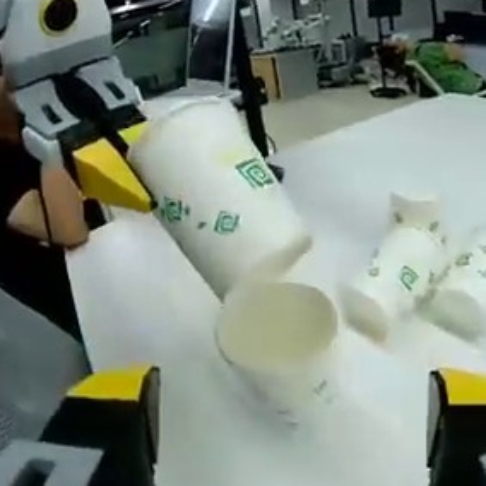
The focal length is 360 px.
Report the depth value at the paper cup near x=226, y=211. 15.1 centimetres
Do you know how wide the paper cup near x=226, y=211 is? 5.4 centimetres
